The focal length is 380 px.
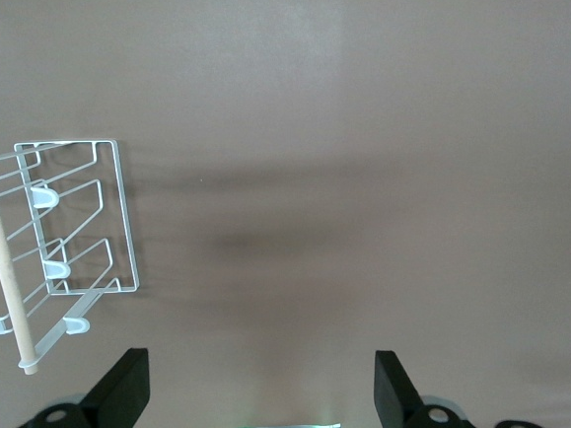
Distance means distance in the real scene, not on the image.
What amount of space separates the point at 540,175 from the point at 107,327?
2.400 ft

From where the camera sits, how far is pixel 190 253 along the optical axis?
59.7 cm

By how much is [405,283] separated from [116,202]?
0.47 metres

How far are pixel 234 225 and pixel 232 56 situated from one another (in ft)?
0.79

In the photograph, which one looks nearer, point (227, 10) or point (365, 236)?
point (227, 10)

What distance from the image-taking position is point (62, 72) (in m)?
0.51

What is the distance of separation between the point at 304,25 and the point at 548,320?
2.073 feet

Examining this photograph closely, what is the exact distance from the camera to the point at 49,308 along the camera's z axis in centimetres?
61.5

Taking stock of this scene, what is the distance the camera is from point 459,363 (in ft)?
2.23

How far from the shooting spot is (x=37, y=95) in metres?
0.52

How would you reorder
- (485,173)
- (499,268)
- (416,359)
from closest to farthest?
1. (485,173)
2. (499,268)
3. (416,359)

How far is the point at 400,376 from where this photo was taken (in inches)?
4.92

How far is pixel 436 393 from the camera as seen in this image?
2.290ft

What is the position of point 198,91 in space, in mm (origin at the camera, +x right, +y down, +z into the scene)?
(-119, -168, 522)

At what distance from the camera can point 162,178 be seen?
21.95 inches

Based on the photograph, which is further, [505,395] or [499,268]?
[505,395]

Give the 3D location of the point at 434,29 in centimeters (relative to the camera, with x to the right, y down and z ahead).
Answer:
(20.0, -24.9, 50.7)

